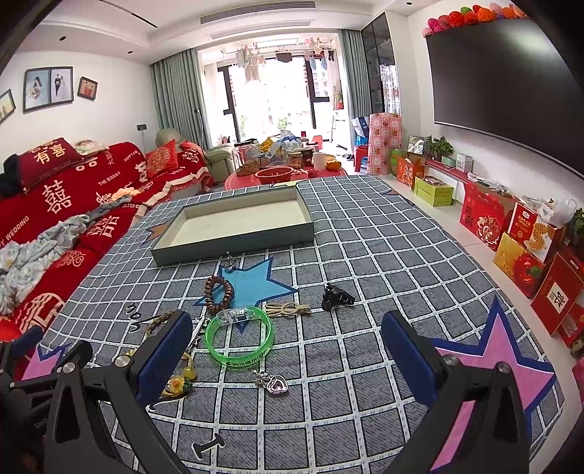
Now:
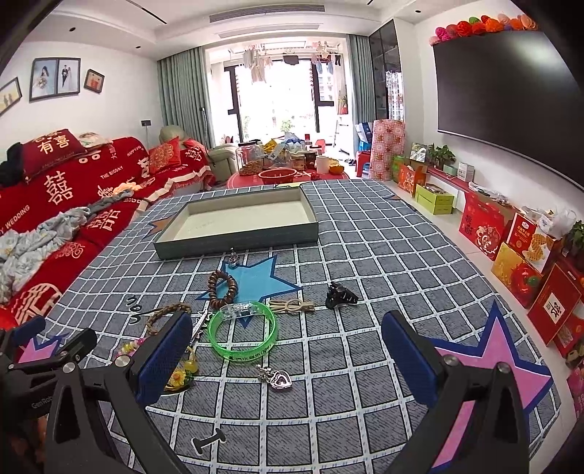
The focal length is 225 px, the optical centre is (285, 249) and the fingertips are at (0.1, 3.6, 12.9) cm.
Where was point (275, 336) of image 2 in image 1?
[272, 340]
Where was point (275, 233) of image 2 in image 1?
[271, 235]
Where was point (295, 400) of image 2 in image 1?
[291, 405]
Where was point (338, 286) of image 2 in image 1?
[334, 288]
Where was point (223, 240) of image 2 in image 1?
[219, 244]
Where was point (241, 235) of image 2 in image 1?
[237, 238]
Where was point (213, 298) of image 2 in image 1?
[210, 304]
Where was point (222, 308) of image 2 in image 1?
[219, 313]
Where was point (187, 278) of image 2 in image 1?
[185, 284]
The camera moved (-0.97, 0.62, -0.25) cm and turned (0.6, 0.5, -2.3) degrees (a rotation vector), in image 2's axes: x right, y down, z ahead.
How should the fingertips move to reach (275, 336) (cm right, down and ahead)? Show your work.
Match in image 1: (272, 340)
Lens distortion: small
Corrected for the turn = (272, 340) rotated by (-0.6, -0.5, 2.3) degrees = (266, 342)
Parallax in x = 266 - 275 = -9 px, too small to triangulate
Estimated depth ~ 21.6 cm
Right of the camera ~ -1.0 cm
Down from the camera ~ 8.8 cm
Offset = (right, down, depth) - fingertips = (-1.0, 8.8, 21.6) - (0.1, 3.6, 12.9) = (-1.1, 5.2, 8.7) cm
If I closed now, would that point be between the fingertips? no
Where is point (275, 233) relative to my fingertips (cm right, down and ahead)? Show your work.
Match in image 1: (271, 235)
Lens distortion: small
Corrected for the turn = (271, 235) rotated by (-0.6, -0.5, 2.3) degrees = (270, 237)
Parallax in x = 270 - 275 = -5 px, too small to triangulate
Estimated depth ~ 35.8 cm
Right of the camera = (x - centre x) * depth / focal length = (275 - 285) * 35.8 / 225 = -1.6 cm
Down from the camera = (y - centre y) * depth / focal length = (233 - 249) * 35.8 / 225 = -2.5 cm
Offset = (right, down, depth) - fingertips = (-1.6, -2.5, 35.8) - (0.1, 3.6, 12.9) = (-1.7, -6.1, 22.9) cm
If I closed now, would that point be between the fingertips? no
